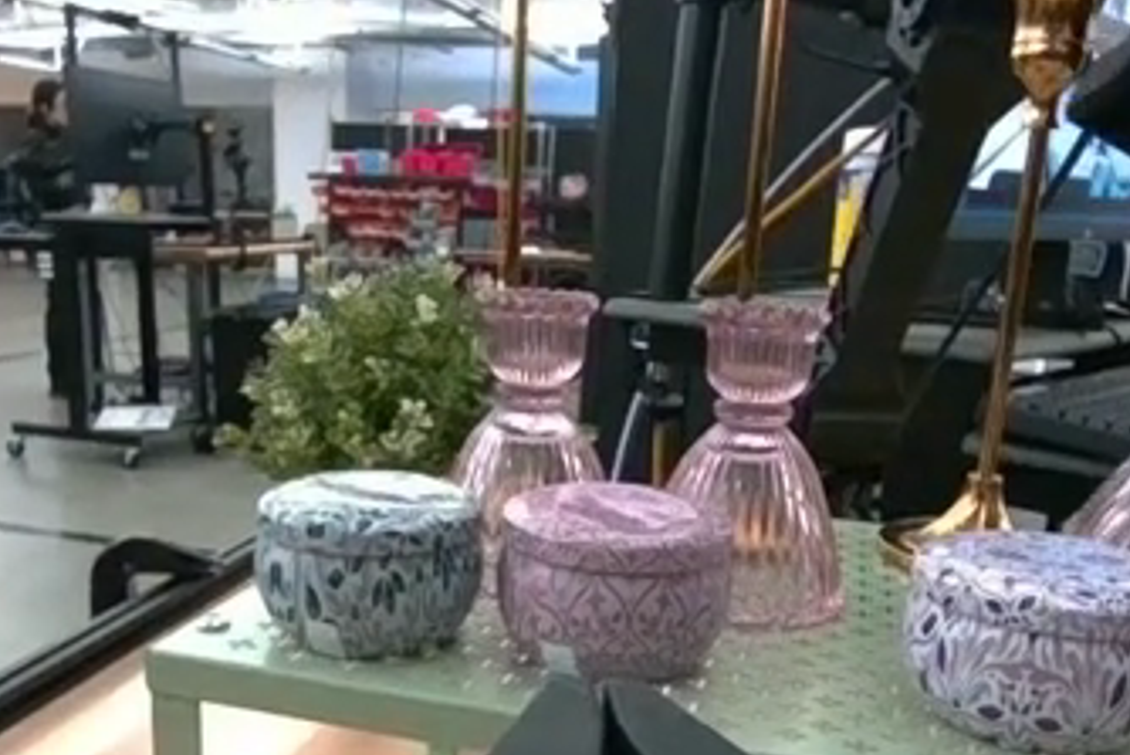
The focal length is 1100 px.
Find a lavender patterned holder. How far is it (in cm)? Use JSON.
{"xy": [1047, 617], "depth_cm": 27.1}
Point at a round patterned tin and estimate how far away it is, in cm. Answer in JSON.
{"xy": [370, 567], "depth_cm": 31.0}
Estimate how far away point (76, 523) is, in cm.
302.2
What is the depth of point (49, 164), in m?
3.763
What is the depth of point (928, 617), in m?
0.297
